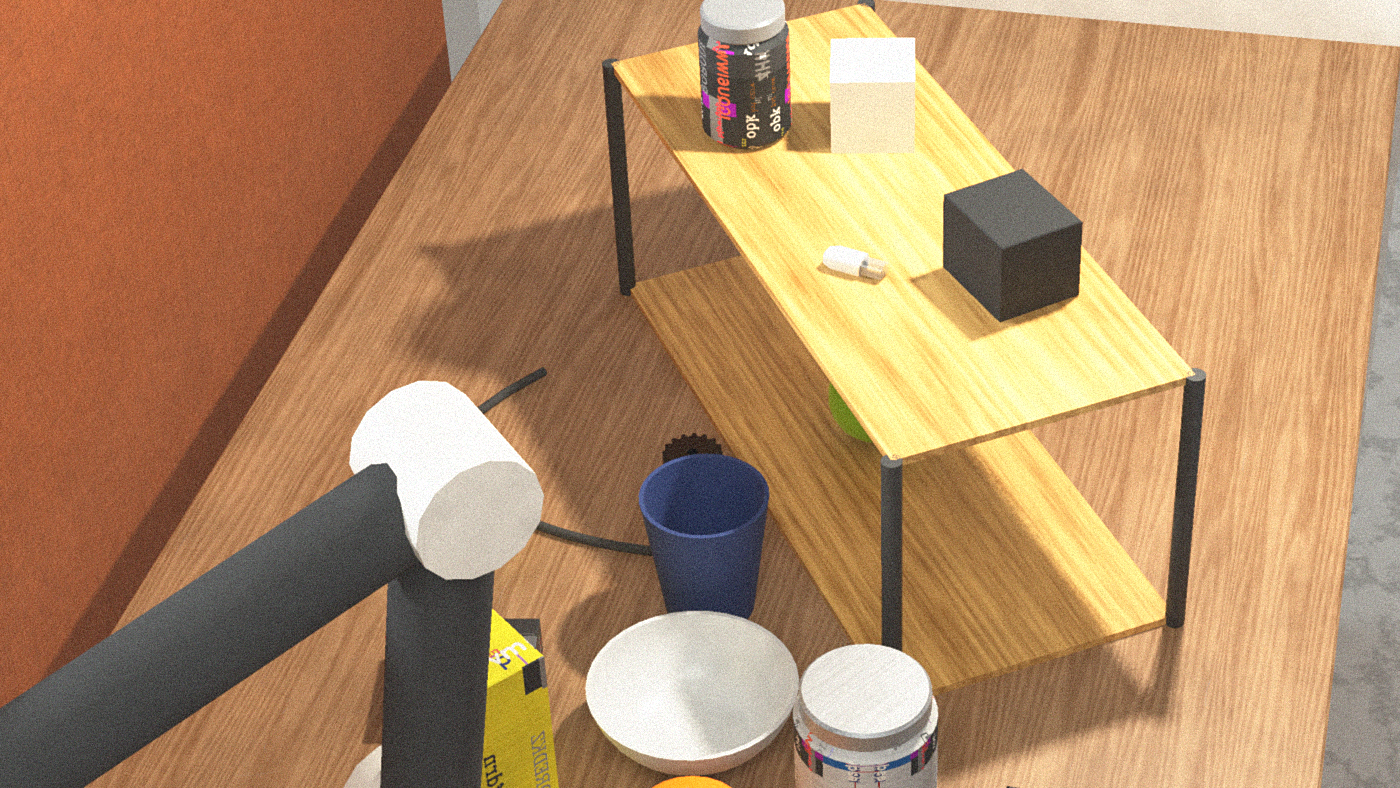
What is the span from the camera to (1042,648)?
69.30 inches

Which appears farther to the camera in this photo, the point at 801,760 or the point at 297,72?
the point at 297,72

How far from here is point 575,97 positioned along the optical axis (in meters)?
2.332

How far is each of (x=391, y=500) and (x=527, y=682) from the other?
263 mm

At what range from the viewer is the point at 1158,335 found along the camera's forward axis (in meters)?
1.690

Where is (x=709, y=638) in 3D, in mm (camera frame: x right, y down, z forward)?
(6, 158, 1748)

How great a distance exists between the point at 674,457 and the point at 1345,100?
725mm

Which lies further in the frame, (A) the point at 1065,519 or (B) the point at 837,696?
(A) the point at 1065,519

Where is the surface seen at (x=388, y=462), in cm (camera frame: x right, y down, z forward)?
(-15.9, 3.5, 138.7)

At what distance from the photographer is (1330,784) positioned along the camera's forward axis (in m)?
2.588

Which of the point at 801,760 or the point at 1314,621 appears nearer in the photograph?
the point at 801,760

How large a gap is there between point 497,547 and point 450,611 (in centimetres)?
5.0

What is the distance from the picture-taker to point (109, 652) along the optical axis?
1345 mm

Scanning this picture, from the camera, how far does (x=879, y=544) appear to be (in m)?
1.848

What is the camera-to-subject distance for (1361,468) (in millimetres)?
2952

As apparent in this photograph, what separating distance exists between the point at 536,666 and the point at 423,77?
107.7 cm

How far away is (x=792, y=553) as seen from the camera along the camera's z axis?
6.082ft
